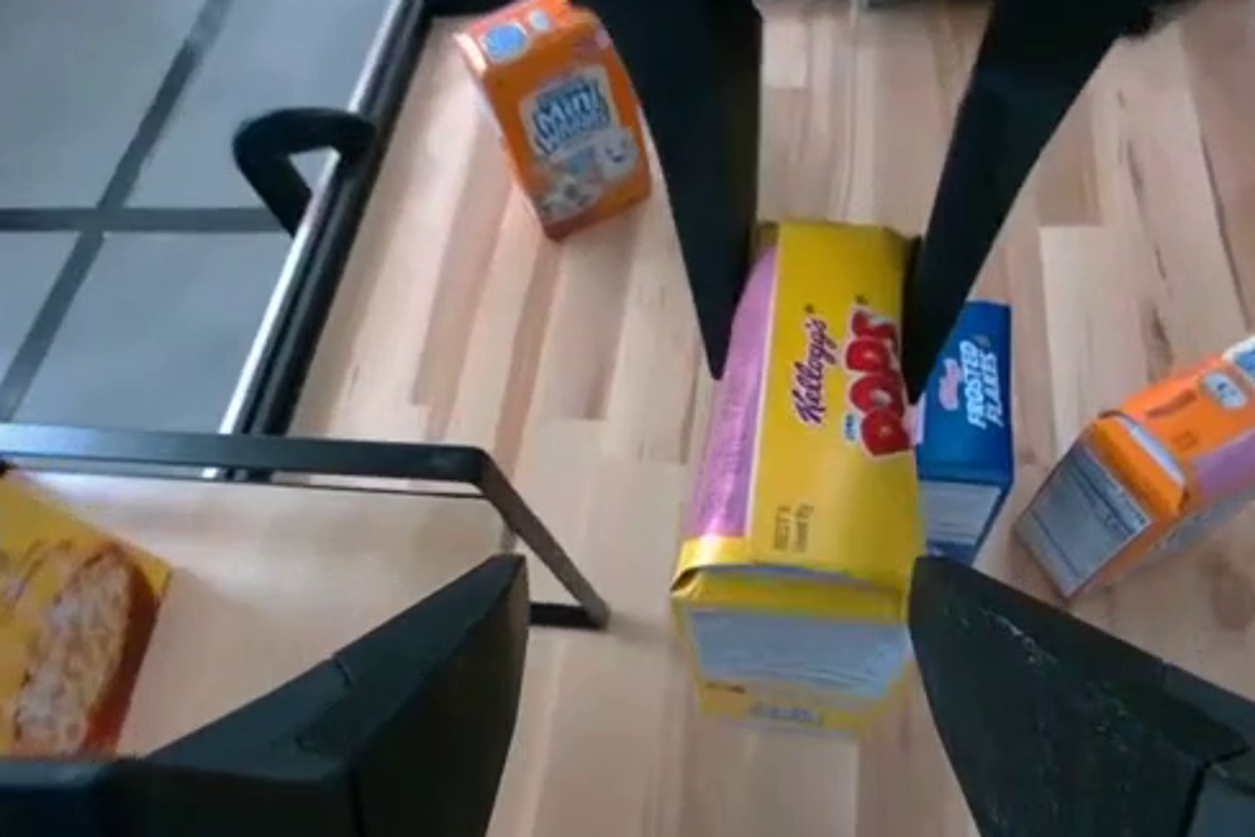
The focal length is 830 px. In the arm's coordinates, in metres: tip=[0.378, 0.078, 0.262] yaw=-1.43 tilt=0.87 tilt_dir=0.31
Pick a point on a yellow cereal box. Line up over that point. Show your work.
Yellow cereal box: pixel (799, 537)
Where the gripper would land: (750, 648)
Error right in the picture ≈ 0.010 m
Error up in the picture ≈ 0.011 m
Picture right, in the arm's axes = (cos(yaw), sin(yaw)) = (cos(-1.43), sin(-1.43)) = (0.140, -0.990)
Picture up, in the arm's axes = (-sin(yaw), cos(yaw)) = (0.990, 0.140)
Move = error right · picture right + error up · picture up = 0.010 · (0.140, -0.990) + 0.011 · (0.990, 0.140) = (0.012, -0.008) m
Target = tip + move = (0.378, 0.078) + (0.012, -0.008) = (0.390, 0.070) m
Distance to move = √(0.012² + (-0.008)²) = 0.014 m
Lined up already (within 0.02 m)? 0.014 < 0.02, so yes
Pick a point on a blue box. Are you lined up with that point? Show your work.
Blue box: pixel (966, 448)
Where the gripper would land: (750, 648)
Error right in the picture ≈ 0.064 m
Error up in the picture ≈ 0.096 m
Picture right, in the arm's axes = (cos(yaw), sin(yaw)) = (cos(-1.43), sin(-1.43)) = (0.140, -0.990)
Picture up, in the arm's axes = (-sin(yaw), cos(yaw)) = (0.990, 0.140)
Move = error right · picture right + error up · picture up = 0.064 · (0.140, -0.990) + 0.096 · (0.990, 0.140) = (0.104, -0.050) m
Target = tip + move = (0.378, 0.078) + (0.104, -0.050) = (0.482, 0.028) m
Distance to move = √(0.104² + (-0.050)²) = 0.115 m
Lined up (within 0.02 m)? 0.115 ≥ 0.02, so no
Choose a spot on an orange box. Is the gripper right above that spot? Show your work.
Orange box: pixel (550, 73)
Where the gripper would land: (750, 648)
Error right in the picture ≈ -0.093 m
Error up in the picture ≈ 0.329 m
Picture right, in the arm's axes = (cos(yaw), sin(yaw)) = (cos(-1.43), sin(-1.43)) = (0.140, -0.990)
Picture up, in the arm's axes = (-sin(yaw), cos(yaw)) = (0.990, 0.140)
Move = error right · picture right + error up · picture up = -0.093 · (0.140, -0.990) + 0.329 · (0.990, 0.140) = (0.313, 0.138) m
Target = tip + move = (0.378, 0.078) + (0.313, 0.138) = (0.691, 0.216) m
Distance to move = √(0.313² + 0.138²) = 0.342 m
Lined up (within 0.02 m)? 0.342 ≥ 0.02, so no
